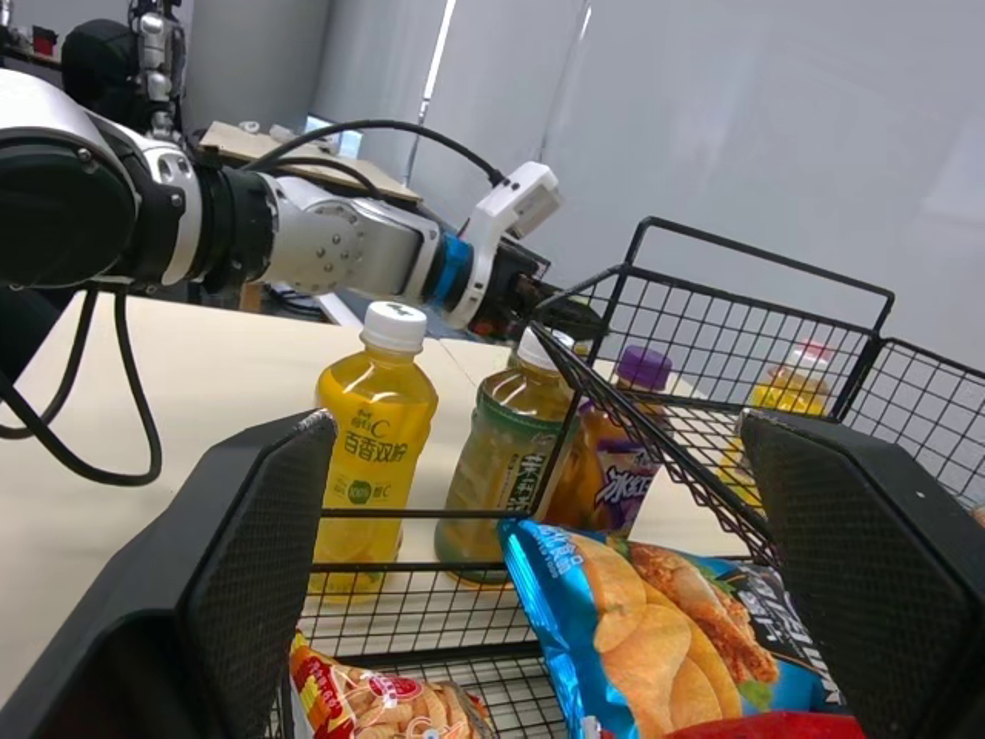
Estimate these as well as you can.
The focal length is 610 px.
The true width of the white cap at [394, 327] is 29 mm.
Relative to the camera, the white cap at [394, 327] sits at a depth of 288 mm.
